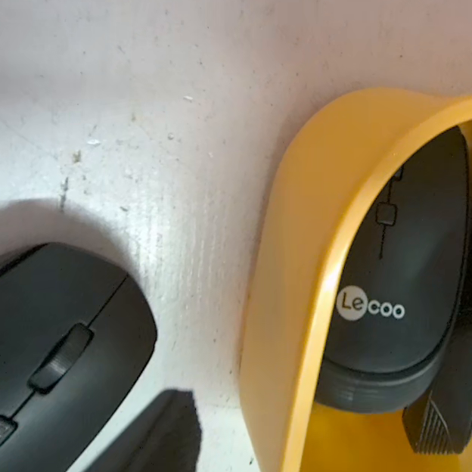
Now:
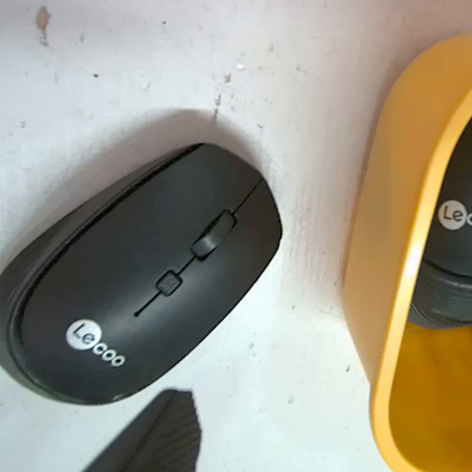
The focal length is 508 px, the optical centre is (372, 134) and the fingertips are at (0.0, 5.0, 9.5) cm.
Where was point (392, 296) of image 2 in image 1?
[290, 400]
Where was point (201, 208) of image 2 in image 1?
[43, 327]
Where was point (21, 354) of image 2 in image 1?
out of view
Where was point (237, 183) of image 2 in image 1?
[92, 288]
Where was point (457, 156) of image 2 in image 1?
[359, 240]
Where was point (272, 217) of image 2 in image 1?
[142, 319]
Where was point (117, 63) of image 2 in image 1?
out of view
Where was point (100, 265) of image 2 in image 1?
out of view
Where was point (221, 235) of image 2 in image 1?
[72, 356]
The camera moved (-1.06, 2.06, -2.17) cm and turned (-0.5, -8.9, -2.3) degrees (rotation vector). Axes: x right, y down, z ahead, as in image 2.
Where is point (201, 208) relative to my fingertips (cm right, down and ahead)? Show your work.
In image 1: (43, 327)
Lens distortion: small
Corrected for the turn = (43, 327) rotated by (0.5, 8.9, 2.3) degrees = (140, 296)
Parallax in y = 296 - 208 = 88 px
Pixels from centre = 296 - 134 = 162 px
Depth = (focal length * move down - pixels from centre * move ahead) / parallax = (508 * 2.06 - 162 * (-2.17)) / 88 = (1046.48 - (-351.54)) / 88 = 1398.02 / 88 = 15.9 cm
Right of the camera = (x - centre x) * depth / focal length = (201 - 372) * 15.9 / 508 = -5.4 cm
Down from the camera = (y - centre y) * depth / focal length = (208 - 134) * 15.9 / 508 = 2.3 cm
Offset = (right, down, depth) - fingertips = (-5.4, 2.3, 15.9) - (0.0, 5.0, 9.5) = (-5.4, -2.7, 6.4) cm
Between the fingers? no
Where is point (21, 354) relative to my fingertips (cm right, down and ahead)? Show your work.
In image 1: out of view, so can't triangulate
Depth: about 15.0 cm
Right of the camera: about -10.4 cm
Down from the camera: about 6.1 cm
Offset = (right, down, depth) - fingertips = (-10.4, 6.1, 15.0) - (0.0, 5.0, 9.5) = (-10.4, 1.1, 5.5) cm
Between the fingers? no
